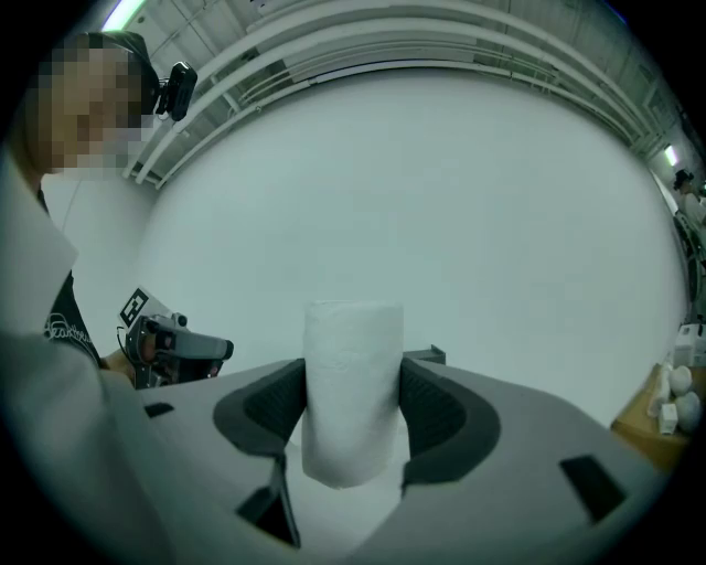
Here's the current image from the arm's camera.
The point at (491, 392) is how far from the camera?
About 4.2 centimetres.
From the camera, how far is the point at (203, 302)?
About 45.9 centimetres.
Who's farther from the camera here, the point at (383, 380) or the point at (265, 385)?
The point at (383, 380).
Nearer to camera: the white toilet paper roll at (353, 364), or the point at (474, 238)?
The white toilet paper roll at (353, 364).
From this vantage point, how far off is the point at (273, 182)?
About 51.3 centimetres.
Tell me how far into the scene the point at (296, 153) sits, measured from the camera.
About 53.1 centimetres.
